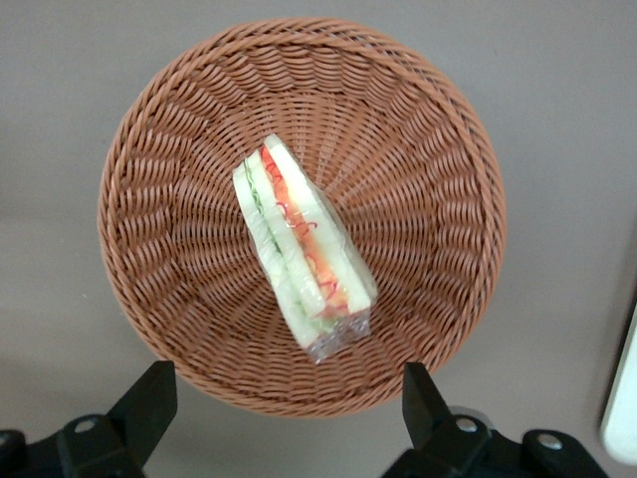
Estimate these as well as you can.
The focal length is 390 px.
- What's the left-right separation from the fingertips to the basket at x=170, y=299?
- Left: 0.111 metres
